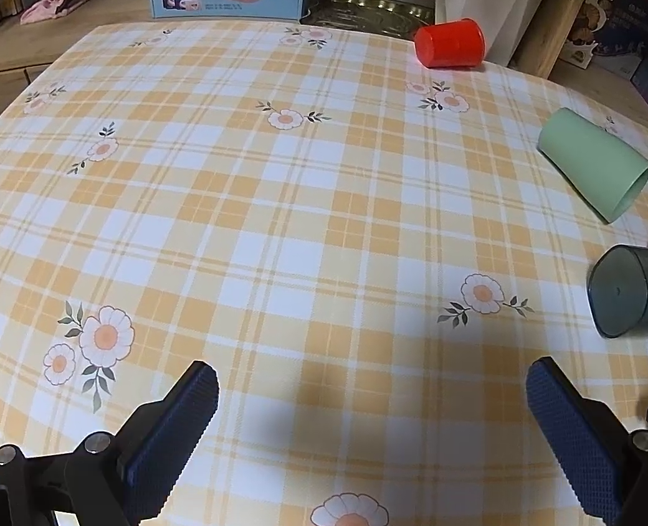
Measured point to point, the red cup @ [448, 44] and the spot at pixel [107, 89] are 379 mm apart.
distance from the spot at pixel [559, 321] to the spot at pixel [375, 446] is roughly 151 mm
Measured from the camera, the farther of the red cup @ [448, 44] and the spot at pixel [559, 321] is the red cup @ [448, 44].
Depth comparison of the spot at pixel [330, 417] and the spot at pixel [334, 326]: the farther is the spot at pixel [334, 326].
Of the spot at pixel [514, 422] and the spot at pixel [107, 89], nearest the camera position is the spot at pixel [514, 422].
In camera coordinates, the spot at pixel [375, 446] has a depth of 180 mm.
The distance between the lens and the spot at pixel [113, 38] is 410 mm.
